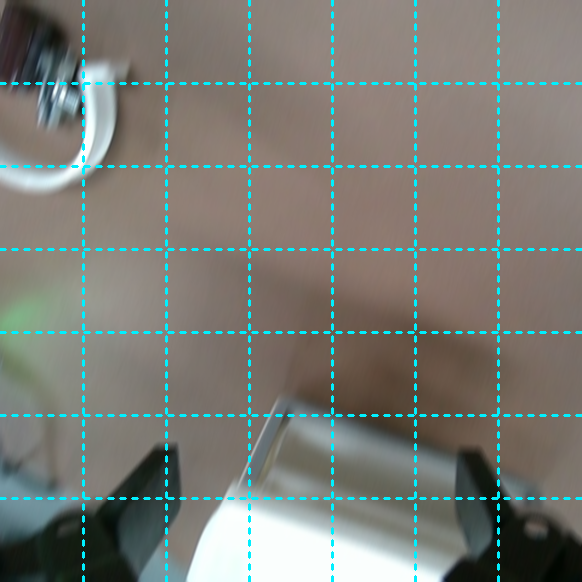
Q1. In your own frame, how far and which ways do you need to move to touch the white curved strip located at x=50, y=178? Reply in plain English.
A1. Using the gripper's own axes, the move from the fingertips to the white curved strip located at x=50, y=178 is 241 millimeters to the left, 141 millimeters up and 242 millimeters forward.

